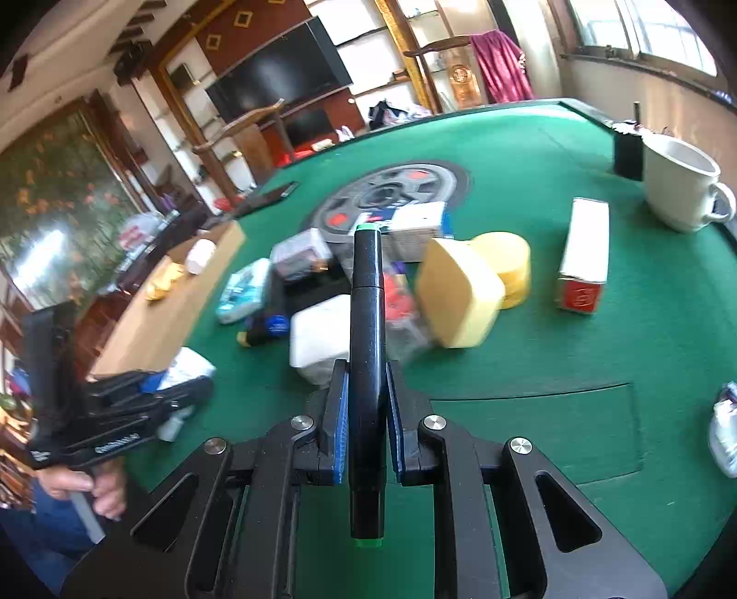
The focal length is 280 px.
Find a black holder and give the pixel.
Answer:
(627, 150)

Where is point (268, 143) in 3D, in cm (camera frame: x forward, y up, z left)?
(222.6, 145.4, 88.6)

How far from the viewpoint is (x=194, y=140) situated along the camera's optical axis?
218.7 centimetres

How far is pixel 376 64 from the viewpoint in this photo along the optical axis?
1.605m

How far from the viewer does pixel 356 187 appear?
1.312ft

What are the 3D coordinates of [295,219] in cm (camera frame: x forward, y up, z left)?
(40.5, 12.2, 10.3)

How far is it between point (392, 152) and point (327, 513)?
1.731 ft

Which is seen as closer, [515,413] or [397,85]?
[515,413]

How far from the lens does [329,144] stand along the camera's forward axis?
2.185m

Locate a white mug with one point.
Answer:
(682, 189)

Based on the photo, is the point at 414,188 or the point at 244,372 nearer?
the point at 244,372

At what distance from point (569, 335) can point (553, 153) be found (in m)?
0.288

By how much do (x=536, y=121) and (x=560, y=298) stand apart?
1.485ft

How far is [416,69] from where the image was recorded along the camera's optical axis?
1.526 meters

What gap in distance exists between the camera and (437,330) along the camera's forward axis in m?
0.156

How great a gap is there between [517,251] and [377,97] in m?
2.295

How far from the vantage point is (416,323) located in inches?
6.44

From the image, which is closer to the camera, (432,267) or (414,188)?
(432,267)

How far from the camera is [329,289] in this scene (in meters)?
0.236
